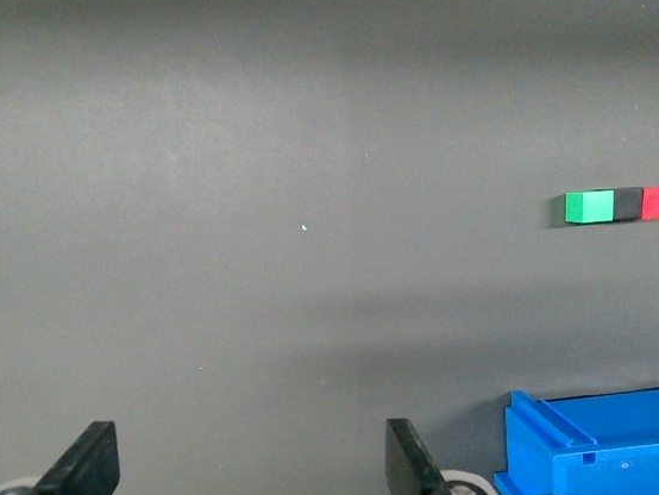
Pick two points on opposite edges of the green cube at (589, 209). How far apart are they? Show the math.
Actual size ≈ 3.6 cm
Edge pixels: (589, 192), (590, 223)
Size in the image = √((590 - 589)² + (223 - 192)²) = 31 px
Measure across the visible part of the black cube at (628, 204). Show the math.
Actual size ≈ 3.6 cm
Edge pixels: (628, 188), (628, 219)
Size in the image = 219 - 188 = 31 px
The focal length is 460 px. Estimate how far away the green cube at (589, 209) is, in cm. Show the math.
Distance = focal length × actual size / size in the image = 460 × 3.6 / 31 = 53.4 cm
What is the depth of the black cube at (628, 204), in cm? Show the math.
Distance = focal length × actual size / size in the image = 460 × 3.6 / 31 = 53.4 cm
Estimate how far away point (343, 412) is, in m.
0.606
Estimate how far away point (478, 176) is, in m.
0.560
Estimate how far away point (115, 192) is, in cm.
56.5
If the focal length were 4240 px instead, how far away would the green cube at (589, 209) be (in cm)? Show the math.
Distance = focal length × actual size / size in the image = 4240 × 3.6 / 31 = 492.4 cm
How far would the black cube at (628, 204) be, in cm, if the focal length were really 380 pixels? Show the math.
Distance = focal length × actual size / size in the image = 380 × 3.6 / 31 = 44.1 cm
